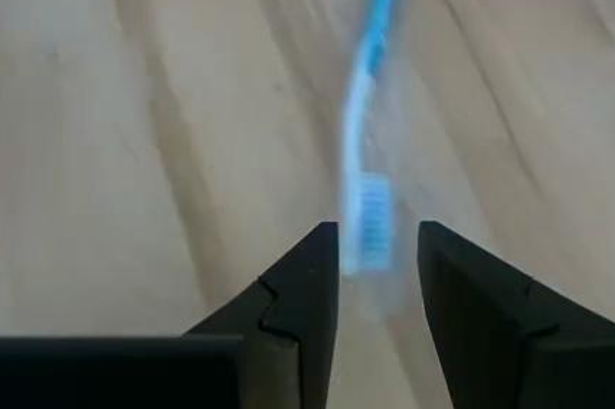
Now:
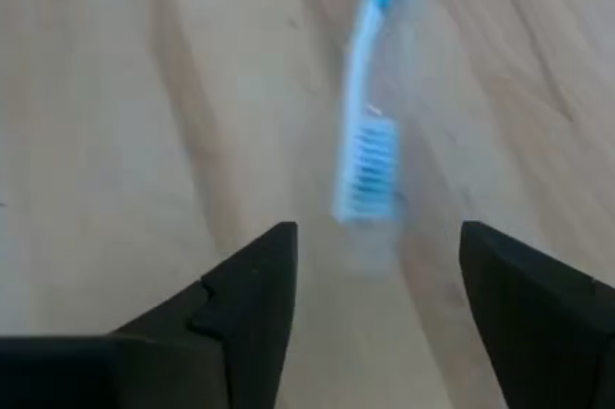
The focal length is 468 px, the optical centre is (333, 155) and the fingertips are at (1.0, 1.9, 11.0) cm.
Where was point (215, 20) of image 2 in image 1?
[205, 85]
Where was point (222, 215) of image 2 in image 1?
[212, 274]
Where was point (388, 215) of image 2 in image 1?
[384, 266]
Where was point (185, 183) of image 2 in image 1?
[176, 242]
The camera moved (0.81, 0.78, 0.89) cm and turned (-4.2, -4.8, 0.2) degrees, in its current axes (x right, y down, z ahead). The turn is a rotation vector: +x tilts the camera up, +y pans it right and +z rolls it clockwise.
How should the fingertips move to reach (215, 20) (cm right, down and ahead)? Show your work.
Match in image 1: (205, 85)
Lens distortion: small
Without the rotation = (205, 85) rotated by (4.2, 4.8, -0.2) degrees = (245, 52)
Disparity in y = 52 - 20 = 32 px
Pixels from centre = 52 - 155 = -103 px
Depth = (focal length * move down - pixels from centre * move ahead) / disparity = (468 * 0.78 - (-103) * 0.89) / 32 = (365.04 - (-91.67)) / 32 = 456.71 / 32 = 14.3 cm
Right of the camera = (x - centre x) * depth / focal length = (215 - 333) * 14.3 / 468 = -3.6 cm
Down from the camera = (y - centre y) * depth / focal length = (20 - 155) * 14.3 / 468 = -4.1 cm
From the fingertips = (right, down, depth) - fingertips = (-3.6, -4.1, 14.3) - (1.0, 1.9, 11.0) = (-4.6, -6.0, 3.3) cm
Between the fingers? no
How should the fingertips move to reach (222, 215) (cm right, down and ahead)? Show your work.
Match in image 1: (212, 274)
Lens distortion: small
Without the rotation = (212, 274) rotated by (4.2, 4.8, -0.2) degrees = (255, 237)
Disparity in x = 255 - 222 = 33 px
Pixels from centre = 255 - 333 = -78 px
Depth = (focal length * move right - pixels from centre * move ahead) / disparity = (468 * 0.81 - (-78) * 0.89) / 33 = (379.08 - (-69.42)) / 33 = 448.5 / 33 = 13.6 cm
Right of the camera = (x - centre x) * depth / focal length = (222 - 333) * 13.6 / 468 = -3.2 cm
Down from the camera = (y - centre y) * depth / focal length = (215 - 155) * 13.6 / 468 = 1.7 cm
From the fingertips = (right, down, depth) - fingertips = (-3.2, 1.7, 13.6) - (1.0, 1.9, 11.0) = (-4.2, -0.2, 2.6) cm
Between the fingers? no
